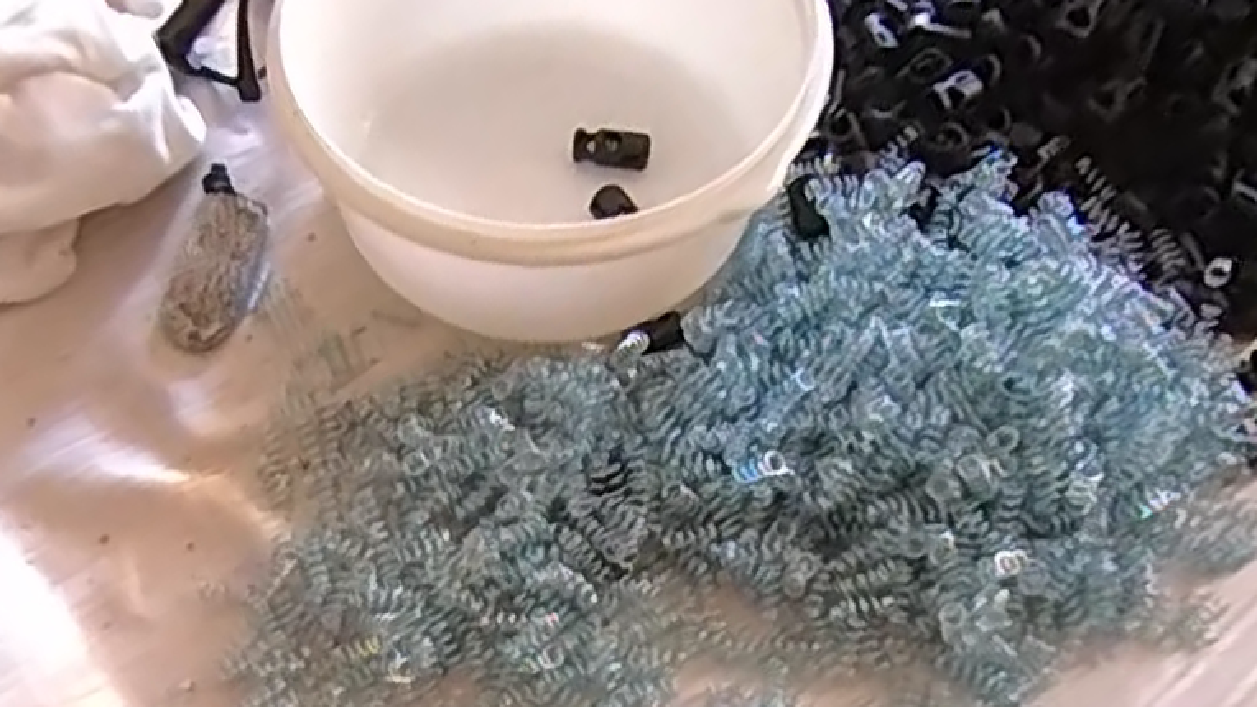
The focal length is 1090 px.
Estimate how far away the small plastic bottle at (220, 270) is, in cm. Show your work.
Endpoints: (229, 171), (170, 342)
Actual span ≈ 6.0 cm
Span in the image = √((229 − 170)² + (342 − 171)²) = 181 px
Distance from the camera = focal length × actual span ÷ span in the image = 1090 × 6.0 ÷ 181 = 36.1 cm
